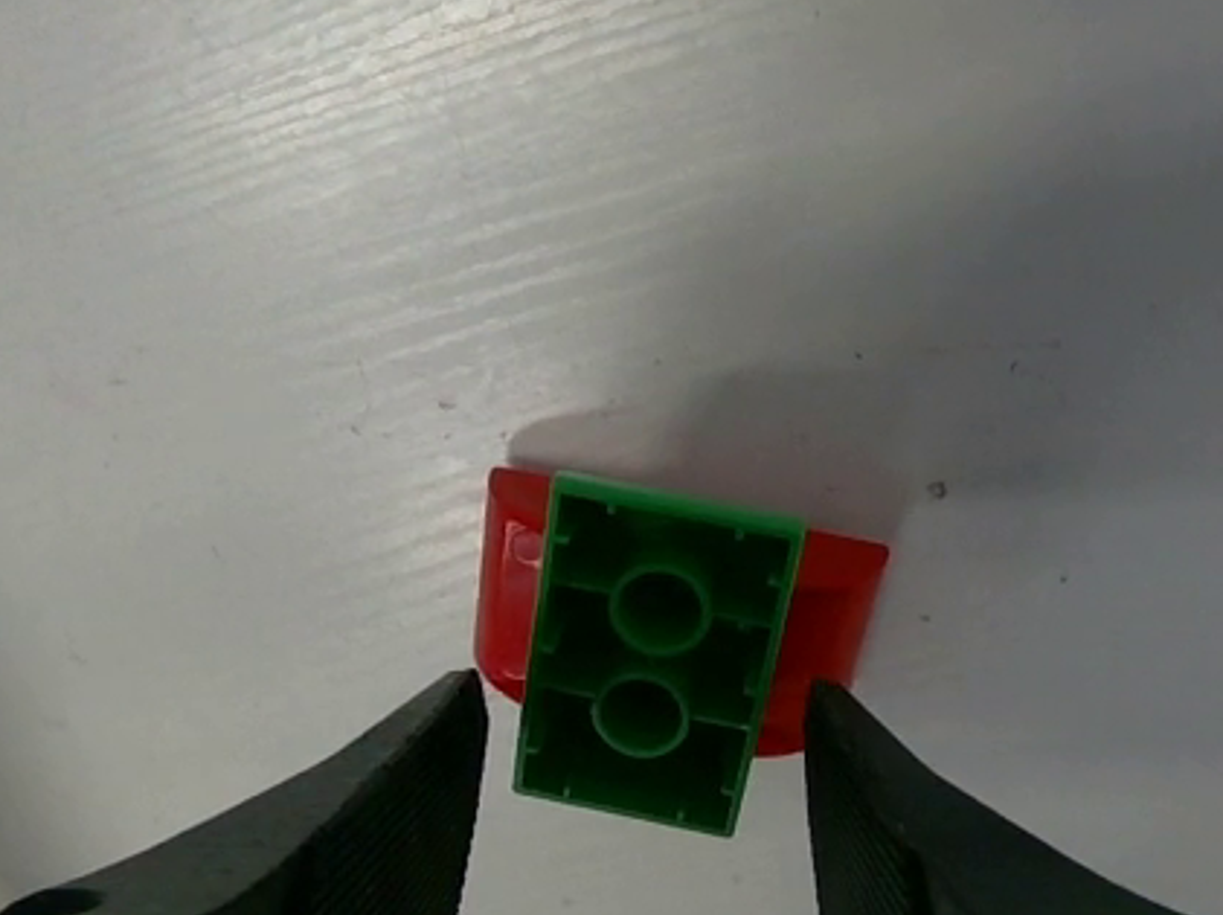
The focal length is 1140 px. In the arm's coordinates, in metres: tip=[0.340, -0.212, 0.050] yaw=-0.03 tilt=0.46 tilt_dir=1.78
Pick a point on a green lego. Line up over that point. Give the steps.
Green lego: pixel (666, 594)
Where the gripper would land: (641, 688)
Error right in the image: about 0.004 m
Error up in the image: about 0.013 m
Image right, in the arm's axes = (cos(yaw), sin(yaw)) = (cos(-0.03), sin(-0.03)) = (1.000, -0.030)
Image up, in the arm's axes = (-sin(yaw), cos(yaw)) = (0.030, 1.000)
Move = error right * image right + error up * image up = 0.004 * (1.000, -0.030) + 0.013 * (0.030, 1.000) = (0.004, 0.013) m
Target = tip + move = (0.340, -0.212) + (0.004, 0.013) = (0.344, -0.199) m
Length of the move = sqrt(0.004^2 + 0.013^2) = 0.014 m
Lined up already (within 0.02 m)? 0.014 < 0.02, so yes
